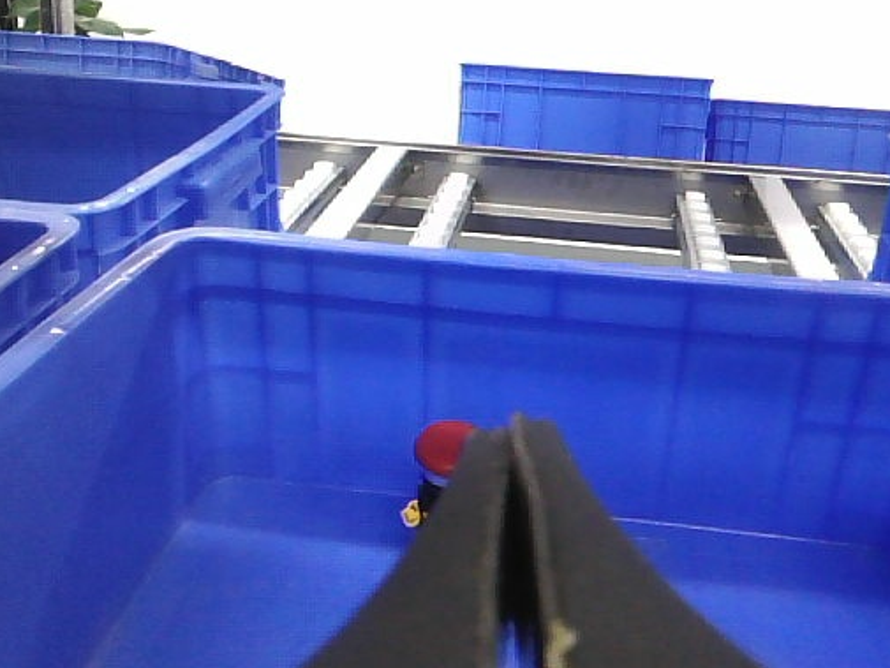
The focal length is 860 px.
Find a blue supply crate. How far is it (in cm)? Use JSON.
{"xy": [513, 106], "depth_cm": 128.3}
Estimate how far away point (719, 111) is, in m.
1.469
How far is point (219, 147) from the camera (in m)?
0.602
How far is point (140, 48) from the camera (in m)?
1.327
